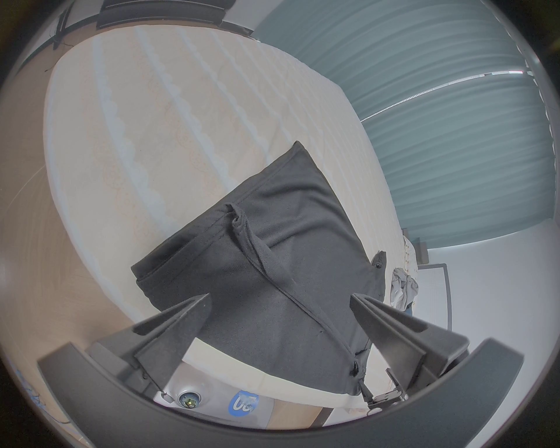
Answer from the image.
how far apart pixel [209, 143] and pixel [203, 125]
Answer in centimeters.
2.6
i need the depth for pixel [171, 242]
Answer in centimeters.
10.5
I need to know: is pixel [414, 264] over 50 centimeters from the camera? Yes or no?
Yes.
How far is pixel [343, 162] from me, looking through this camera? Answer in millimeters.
407
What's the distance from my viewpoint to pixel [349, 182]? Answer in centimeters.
40.3
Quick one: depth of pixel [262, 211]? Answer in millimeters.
177
